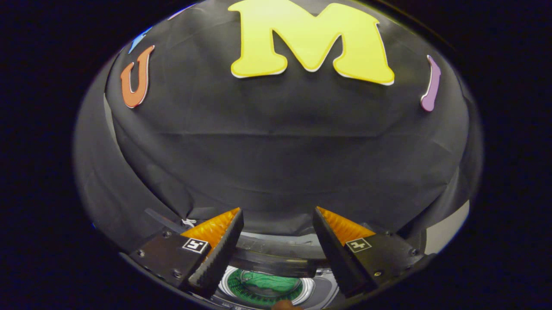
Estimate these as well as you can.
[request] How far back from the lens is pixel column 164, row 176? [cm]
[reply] Approx. 52.8 cm.
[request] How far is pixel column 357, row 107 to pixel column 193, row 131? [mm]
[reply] Approx. 488 mm.
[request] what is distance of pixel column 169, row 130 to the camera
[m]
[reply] Approx. 0.375 m.
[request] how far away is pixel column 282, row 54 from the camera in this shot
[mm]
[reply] Approx. 219 mm.
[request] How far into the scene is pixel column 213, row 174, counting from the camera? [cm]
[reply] Approx. 50.3 cm.
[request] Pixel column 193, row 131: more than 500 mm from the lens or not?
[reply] No.
